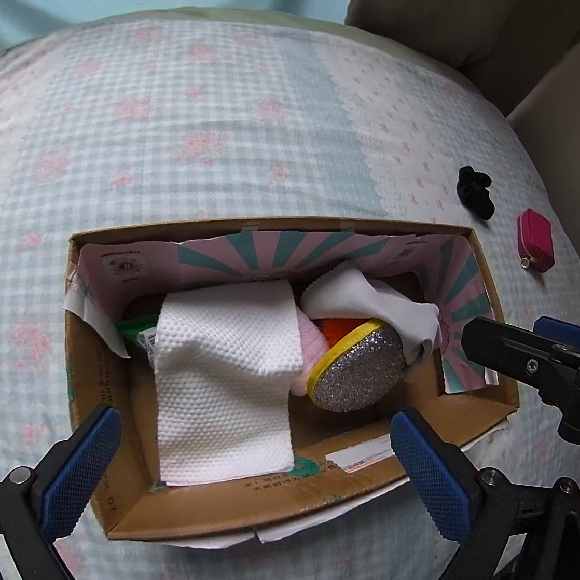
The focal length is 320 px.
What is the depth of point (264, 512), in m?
0.150
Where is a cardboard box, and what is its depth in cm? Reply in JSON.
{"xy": [134, 509], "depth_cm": 16.0}
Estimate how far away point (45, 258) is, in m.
0.250
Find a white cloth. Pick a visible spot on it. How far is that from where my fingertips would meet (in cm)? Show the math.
Where the fingertips would meet: at (257, 400), depth ~ 13.1 cm
White cloth: at (226, 352), depth ~ 19.6 cm
Forward = object depth - fingertip depth = 19.6 - 13.1 = 6.5 cm
Right of the fingertips ~ -1.9 cm
Down from the fingertips ~ -1.3 cm
Total distance = sqrt(forward**2 + right**2 + down**2) = sqrt(6.5**2 + (-1.9)**2 + (-1.3)**2) = 6.9 cm
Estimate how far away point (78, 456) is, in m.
0.078
